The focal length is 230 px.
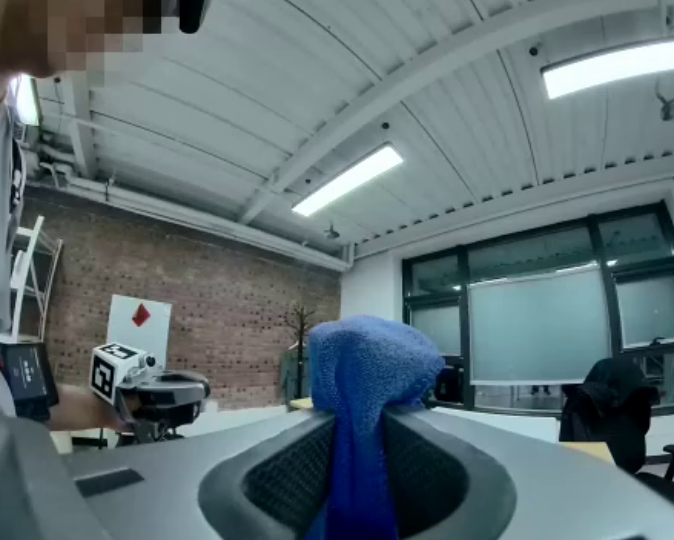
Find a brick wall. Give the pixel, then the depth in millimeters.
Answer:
(206,310), 2659 millimeters

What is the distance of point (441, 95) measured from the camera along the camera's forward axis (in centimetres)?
137.2

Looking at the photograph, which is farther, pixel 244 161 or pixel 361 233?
pixel 361 233

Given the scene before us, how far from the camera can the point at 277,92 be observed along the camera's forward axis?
1481 mm

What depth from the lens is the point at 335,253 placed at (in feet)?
13.818

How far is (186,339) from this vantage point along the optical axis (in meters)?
2.423

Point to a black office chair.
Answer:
(625, 402)

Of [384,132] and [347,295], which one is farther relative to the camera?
[347,295]

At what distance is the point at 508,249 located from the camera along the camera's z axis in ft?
8.421

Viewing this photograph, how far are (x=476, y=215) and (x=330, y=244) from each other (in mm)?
2349

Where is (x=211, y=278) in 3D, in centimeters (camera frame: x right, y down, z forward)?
(-158.4, 8.6, 277.7)

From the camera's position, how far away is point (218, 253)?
2911 mm

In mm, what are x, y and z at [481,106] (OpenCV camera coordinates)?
(1037, -1255, 1370)

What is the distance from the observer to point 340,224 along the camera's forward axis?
10.980 ft

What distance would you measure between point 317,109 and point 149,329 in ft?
7.465

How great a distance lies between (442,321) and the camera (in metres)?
2.952

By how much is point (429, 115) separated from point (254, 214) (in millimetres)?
2118

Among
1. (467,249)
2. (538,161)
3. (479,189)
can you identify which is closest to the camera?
(538,161)

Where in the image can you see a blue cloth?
(363, 356)

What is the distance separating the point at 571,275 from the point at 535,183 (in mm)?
1126
